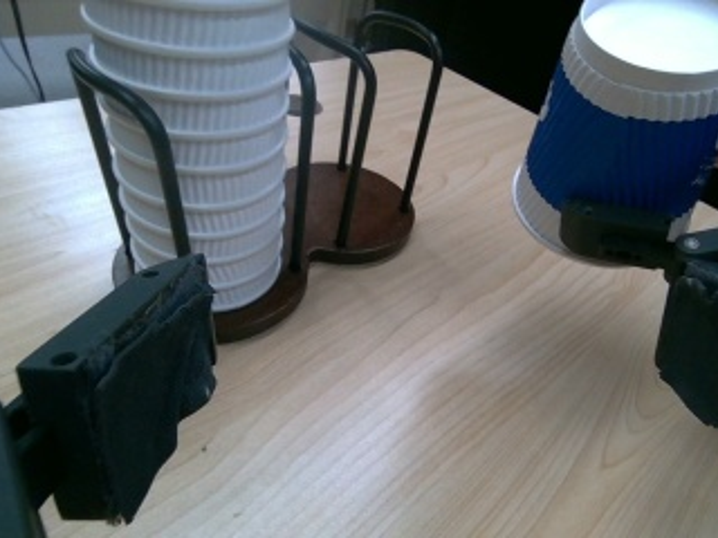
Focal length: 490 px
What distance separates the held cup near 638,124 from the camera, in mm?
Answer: 155
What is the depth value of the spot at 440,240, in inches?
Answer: 13.8
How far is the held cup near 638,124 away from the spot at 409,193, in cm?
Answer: 19.4
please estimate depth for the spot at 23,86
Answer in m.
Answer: 1.387
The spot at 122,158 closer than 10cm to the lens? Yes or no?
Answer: No.
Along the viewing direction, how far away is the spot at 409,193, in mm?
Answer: 341
